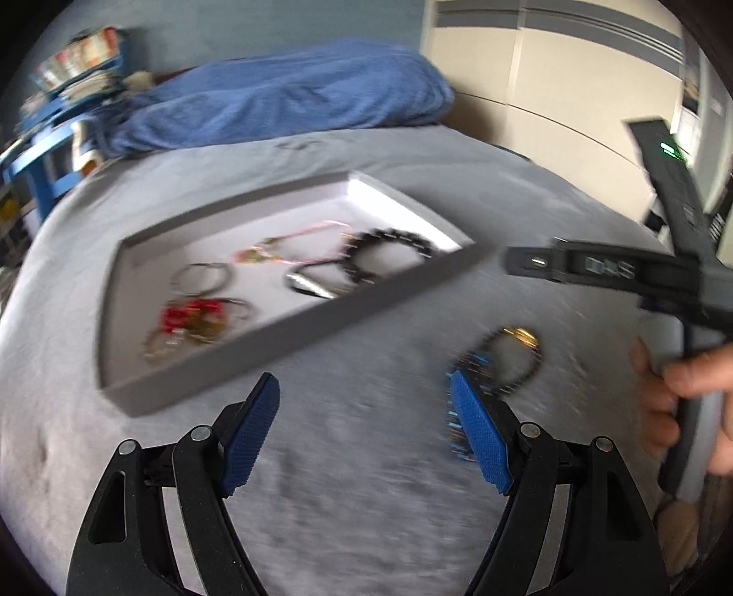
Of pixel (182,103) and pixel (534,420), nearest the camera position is pixel (534,420).
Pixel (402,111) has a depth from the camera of 0.814 meters.
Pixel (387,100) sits 0.780 meters from the camera.
